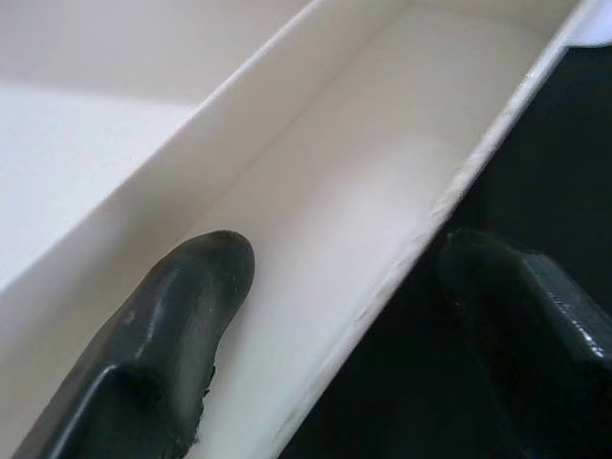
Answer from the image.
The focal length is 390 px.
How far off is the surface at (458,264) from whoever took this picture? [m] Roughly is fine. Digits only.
0.09
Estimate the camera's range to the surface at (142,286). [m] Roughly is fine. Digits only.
0.07
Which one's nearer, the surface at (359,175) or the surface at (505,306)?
surface at (505,306)
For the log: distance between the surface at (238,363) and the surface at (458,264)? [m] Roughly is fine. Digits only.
0.06
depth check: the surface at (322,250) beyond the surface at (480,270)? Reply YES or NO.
YES.
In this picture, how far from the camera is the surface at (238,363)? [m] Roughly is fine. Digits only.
0.10
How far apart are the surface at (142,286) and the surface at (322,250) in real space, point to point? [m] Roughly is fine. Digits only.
0.06
